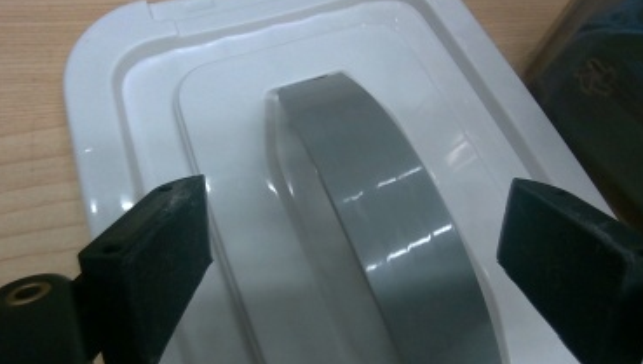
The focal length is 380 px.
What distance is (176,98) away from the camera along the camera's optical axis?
15.1 centimetres

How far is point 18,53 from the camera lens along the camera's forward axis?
151 millimetres

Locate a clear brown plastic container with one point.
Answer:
(614, 74)

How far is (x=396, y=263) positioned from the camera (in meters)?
0.09

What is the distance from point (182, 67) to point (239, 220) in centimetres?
7.1

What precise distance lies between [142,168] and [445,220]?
10.8cm

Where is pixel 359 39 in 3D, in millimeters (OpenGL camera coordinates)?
(17, 65, -172)

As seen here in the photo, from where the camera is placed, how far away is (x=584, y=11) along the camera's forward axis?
0.475ft

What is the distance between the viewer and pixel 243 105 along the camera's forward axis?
0.501 feet

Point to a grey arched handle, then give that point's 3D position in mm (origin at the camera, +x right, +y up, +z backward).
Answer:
(387, 222), at (16, -10, -94)

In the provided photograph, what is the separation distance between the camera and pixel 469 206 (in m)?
0.15

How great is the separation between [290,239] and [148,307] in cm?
6.8

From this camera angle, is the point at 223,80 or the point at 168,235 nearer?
the point at 168,235

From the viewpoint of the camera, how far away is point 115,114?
0.14 meters

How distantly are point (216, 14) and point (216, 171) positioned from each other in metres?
0.08

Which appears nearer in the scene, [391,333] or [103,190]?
[391,333]

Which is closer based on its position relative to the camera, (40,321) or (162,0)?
(40,321)

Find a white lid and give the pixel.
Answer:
(126, 74)

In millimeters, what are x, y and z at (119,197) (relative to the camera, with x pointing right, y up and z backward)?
(-71, -6, -133)

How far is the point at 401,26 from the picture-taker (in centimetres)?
17.7
